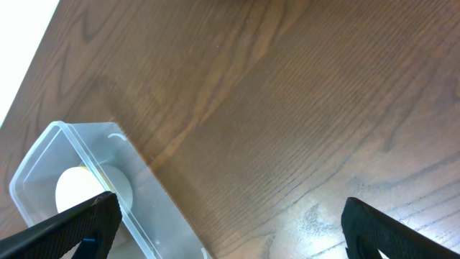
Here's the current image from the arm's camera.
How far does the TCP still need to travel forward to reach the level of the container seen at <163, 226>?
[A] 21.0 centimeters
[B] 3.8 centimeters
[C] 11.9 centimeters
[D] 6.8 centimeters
A
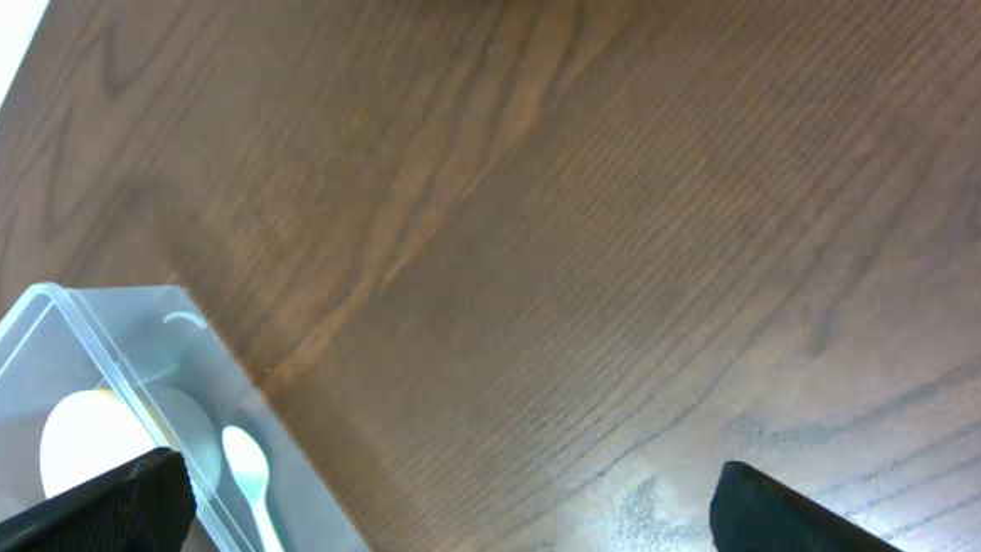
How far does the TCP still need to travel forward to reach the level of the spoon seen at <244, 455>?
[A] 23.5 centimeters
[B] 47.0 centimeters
A
